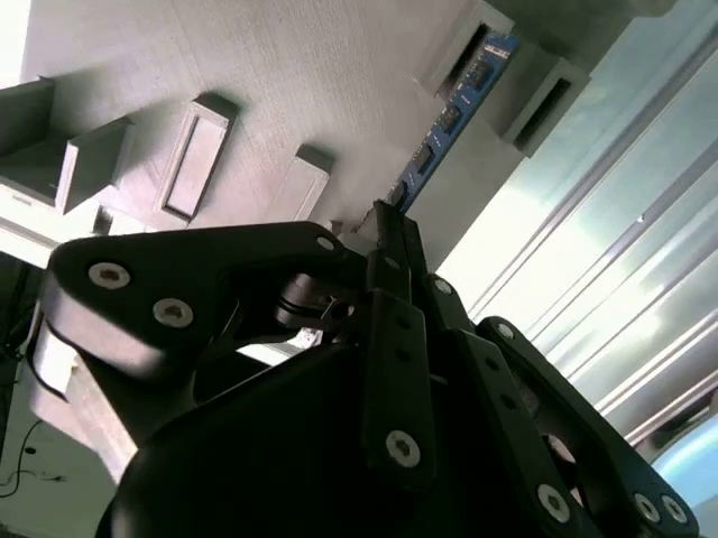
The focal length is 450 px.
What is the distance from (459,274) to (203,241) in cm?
16.8

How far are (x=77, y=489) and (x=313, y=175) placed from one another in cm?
191.2

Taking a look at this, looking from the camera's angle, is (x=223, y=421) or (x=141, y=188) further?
(x=141, y=188)

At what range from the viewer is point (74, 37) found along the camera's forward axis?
178 millimetres

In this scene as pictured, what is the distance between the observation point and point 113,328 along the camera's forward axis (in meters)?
0.068

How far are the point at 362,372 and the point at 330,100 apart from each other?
0.141 m

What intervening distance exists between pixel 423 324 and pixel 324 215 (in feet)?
0.414

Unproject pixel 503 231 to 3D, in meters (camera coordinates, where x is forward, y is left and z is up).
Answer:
(0.224, -0.073, 0.017)

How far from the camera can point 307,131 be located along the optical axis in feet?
0.641

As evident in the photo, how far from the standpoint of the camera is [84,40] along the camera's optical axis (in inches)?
7.03

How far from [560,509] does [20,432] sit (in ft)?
6.036

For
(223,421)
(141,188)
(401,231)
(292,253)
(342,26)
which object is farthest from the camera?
(141,188)

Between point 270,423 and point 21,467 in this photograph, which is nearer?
point 270,423

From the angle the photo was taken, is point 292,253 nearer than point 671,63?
Yes

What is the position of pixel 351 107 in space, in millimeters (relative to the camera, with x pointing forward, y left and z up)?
(190, 3, 68)

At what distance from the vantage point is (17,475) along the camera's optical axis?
1.552 m

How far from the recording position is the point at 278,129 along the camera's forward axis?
0.195 meters

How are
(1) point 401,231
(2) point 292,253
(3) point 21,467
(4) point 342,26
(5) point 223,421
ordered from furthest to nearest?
(3) point 21,467
(4) point 342,26
(1) point 401,231
(2) point 292,253
(5) point 223,421

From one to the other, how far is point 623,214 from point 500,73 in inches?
4.55

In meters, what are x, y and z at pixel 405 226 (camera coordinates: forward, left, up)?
(0.155, -0.017, 0.013)

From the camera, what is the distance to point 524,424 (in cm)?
8.3

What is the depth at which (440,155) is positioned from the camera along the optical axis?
0.157m

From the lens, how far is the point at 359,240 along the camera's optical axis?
139 mm
